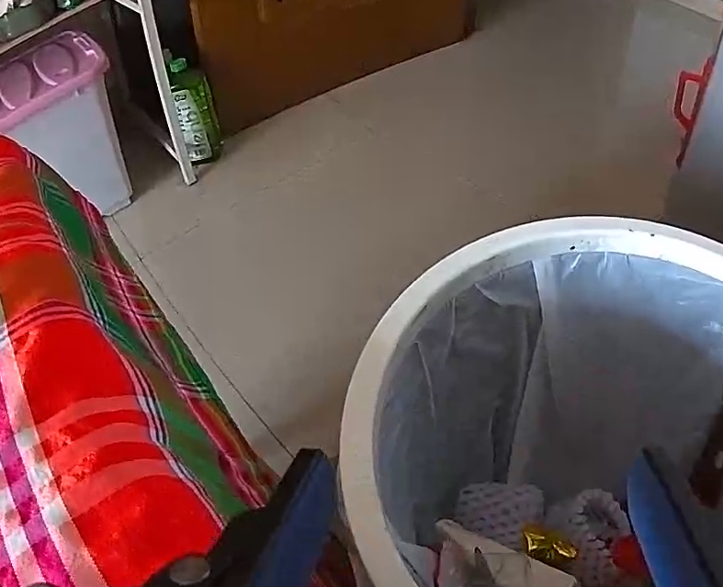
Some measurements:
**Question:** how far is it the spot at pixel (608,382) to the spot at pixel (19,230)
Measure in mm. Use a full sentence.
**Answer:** A string stretched from the spot at pixel (608,382) to the spot at pixel (19,230) would measure 329 mm.

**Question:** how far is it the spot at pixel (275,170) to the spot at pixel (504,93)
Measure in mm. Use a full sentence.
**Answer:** A string stretched from the spot at pixel (275,170) to the spot at pixel (504,93) would measure 596 mm.

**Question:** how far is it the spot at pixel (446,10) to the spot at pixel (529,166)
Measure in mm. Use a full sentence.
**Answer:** A string stretched from the spot at pixel (446,10) to the spot at pixel (529,166) would measure 601 mm.

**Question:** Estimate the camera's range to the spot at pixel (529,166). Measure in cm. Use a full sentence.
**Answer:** In this image, the depth of the spot at pixel (529,166) is roughly 108.9 cm.

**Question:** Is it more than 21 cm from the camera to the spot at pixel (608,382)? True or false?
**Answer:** True.

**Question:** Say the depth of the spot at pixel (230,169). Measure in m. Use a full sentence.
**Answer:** The distance from the camera to the spot at pixel (230,169) is 1.143 m.

